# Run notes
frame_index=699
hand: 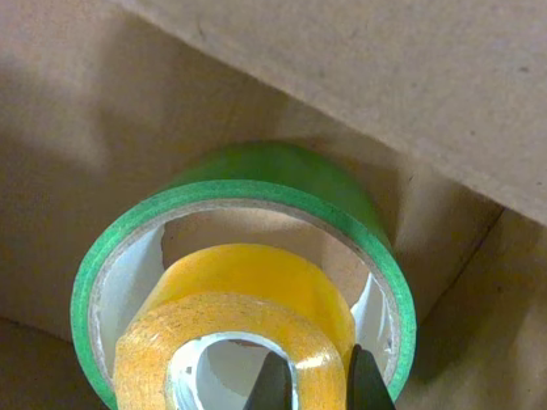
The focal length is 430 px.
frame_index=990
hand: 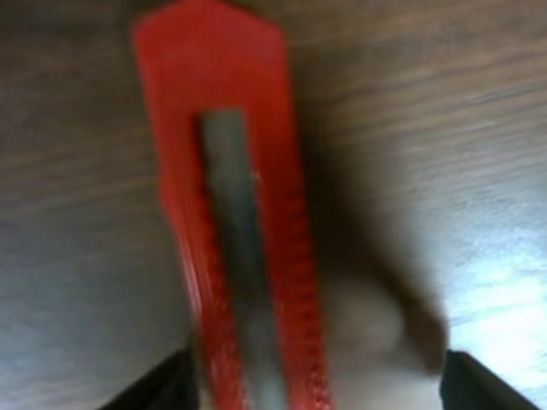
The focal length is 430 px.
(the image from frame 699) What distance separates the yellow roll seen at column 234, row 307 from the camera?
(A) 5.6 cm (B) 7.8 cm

(B) 7.8 cm

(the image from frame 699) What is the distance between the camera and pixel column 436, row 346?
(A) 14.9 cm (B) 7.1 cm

(A) 14.9 cm

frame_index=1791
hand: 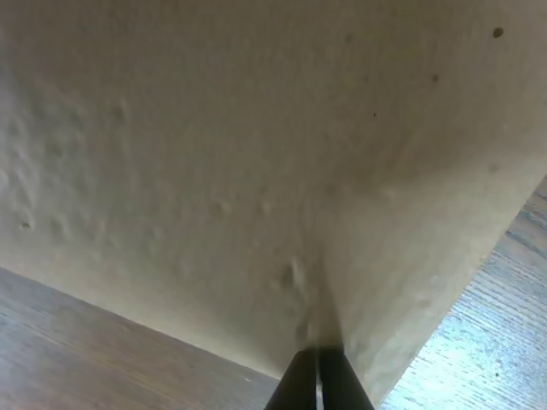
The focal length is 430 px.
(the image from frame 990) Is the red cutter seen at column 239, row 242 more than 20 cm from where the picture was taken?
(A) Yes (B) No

(B) No

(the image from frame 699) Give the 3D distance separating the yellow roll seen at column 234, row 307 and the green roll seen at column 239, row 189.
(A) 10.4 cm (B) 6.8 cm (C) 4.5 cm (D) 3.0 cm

(D) 3.0 cm

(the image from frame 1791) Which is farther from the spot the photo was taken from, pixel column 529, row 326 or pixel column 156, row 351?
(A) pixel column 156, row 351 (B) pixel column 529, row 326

(A) pixel column 156, row 351

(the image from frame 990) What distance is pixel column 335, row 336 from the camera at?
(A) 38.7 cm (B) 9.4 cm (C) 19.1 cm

(B) 9.4 cm

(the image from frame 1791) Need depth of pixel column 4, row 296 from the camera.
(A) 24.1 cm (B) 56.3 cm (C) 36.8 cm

(A) 24.1 cm

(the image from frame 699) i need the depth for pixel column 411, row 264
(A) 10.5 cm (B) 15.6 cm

(B) 15.6 cm

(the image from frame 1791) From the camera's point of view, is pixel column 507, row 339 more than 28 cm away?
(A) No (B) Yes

(A) No

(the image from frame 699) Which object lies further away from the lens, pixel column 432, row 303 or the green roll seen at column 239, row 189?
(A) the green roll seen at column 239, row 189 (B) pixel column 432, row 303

(B) pixel column 432, row 303

